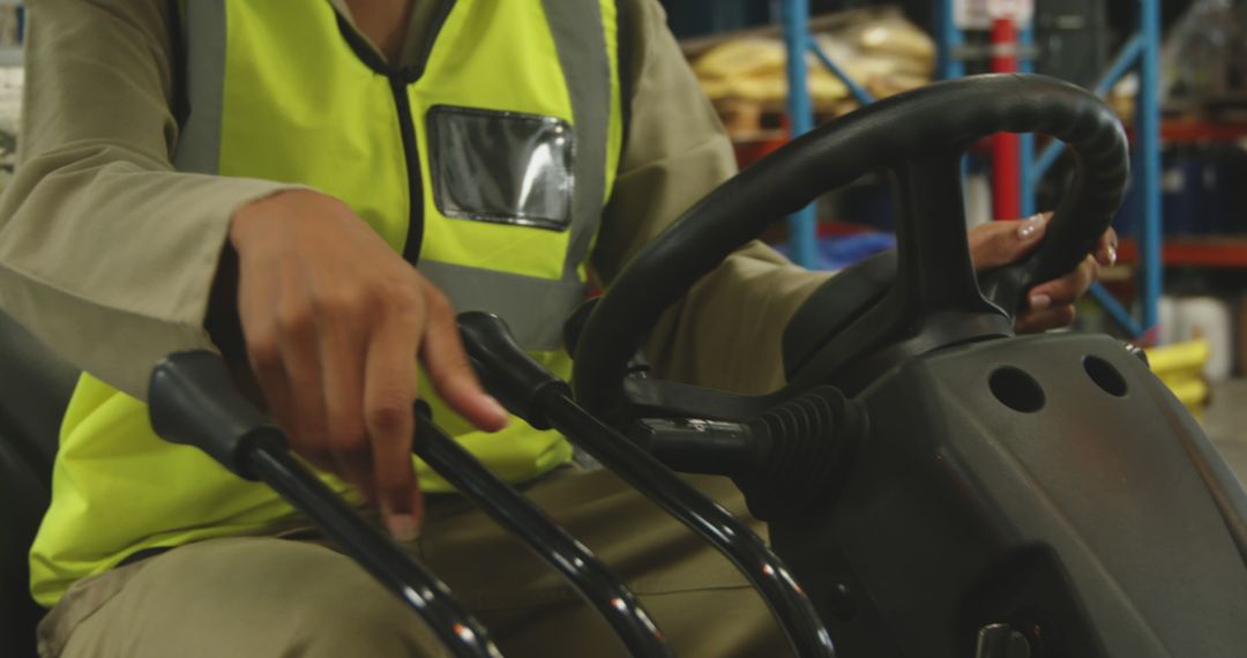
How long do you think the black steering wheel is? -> Approx. 33 centimeters
